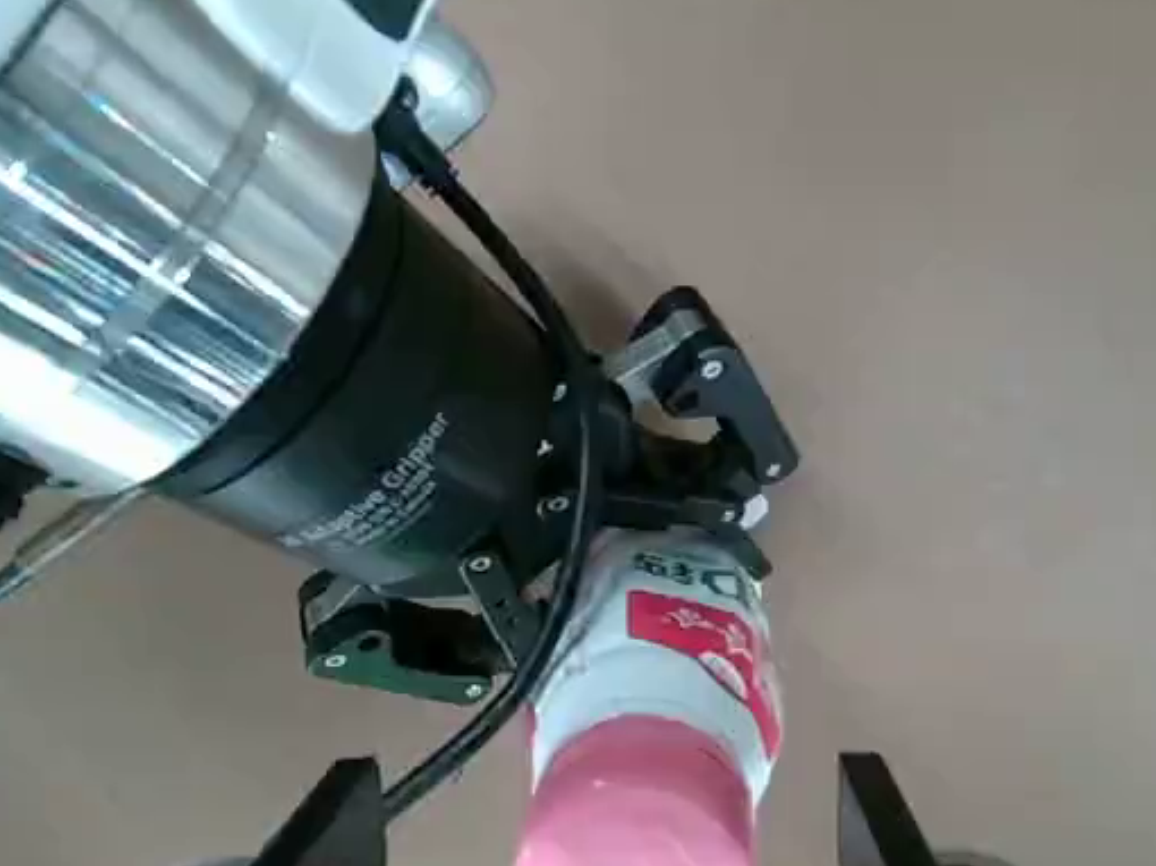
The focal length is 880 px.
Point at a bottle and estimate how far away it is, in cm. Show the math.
Position in the image: (658, 717)
Edge pixels: (531, 745), (770, 773)
Apparent size = sqrt((770 - 531)^2 + (773 - 745)^2) = 241 px
Physical size: about 4.7 cm
Distance = focal length * physical size / apparent size = 880 * 4.7 / 241 = 17.2 cm
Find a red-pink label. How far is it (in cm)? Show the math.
Position in the image: (703, 633)
Edge pixels: (645, 590), (776, 706)
Apparent size = sqrt((776 - 645)^2 + (706 - 590)^2) = 175 px
Physical size: about 3.9 cm
Distance = focal length * physical size / apparent size = 880 * 3.9 / 175 = 19.6 cm
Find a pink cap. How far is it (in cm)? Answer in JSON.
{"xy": [633, 864], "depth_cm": 14.1}
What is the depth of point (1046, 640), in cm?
33.8
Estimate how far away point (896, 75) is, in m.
0.313
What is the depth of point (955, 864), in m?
0.103
